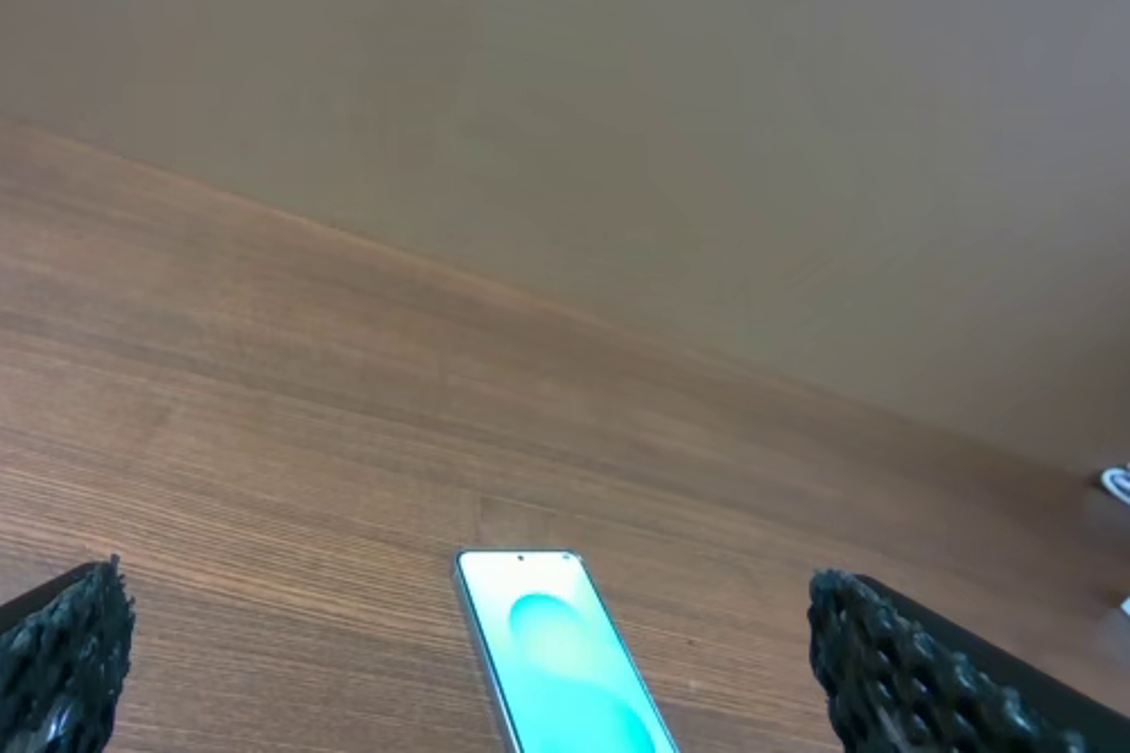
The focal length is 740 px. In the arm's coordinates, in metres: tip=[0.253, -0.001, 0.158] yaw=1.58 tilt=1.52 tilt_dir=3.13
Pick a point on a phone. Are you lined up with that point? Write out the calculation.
Phone: at (550, 674)
Spot straight below the gripper: below the picture
Error right in the picture ≈ 0.092 m
Error up in the picture ≈ 0.128 m
Picture right, in the arm's axes = (cos(yaw), sin(yaw)) = (cos(1.58), sin(1.58)) = (-0.009, 1.000)
Picture up, in the arm's axes = (-sin(yaw), cos(yaw)) = (-1.000, -0.009)
Move = error right × picture right + error up × picture up = 0.092 × (-0.009, 1.000) + 0.128 × (-1.000, -0.009) = (-0.129, 0.091) m
New position = tip + move = (0.253, -0.001) + (-0.129, 0.091) = (0.124, 0.090) m
Length of the move = √((-0.129)² + 0.091²) = 0.158 m
Lined up (within 0.02 m)? 0.158 ≥ 0.02, so no
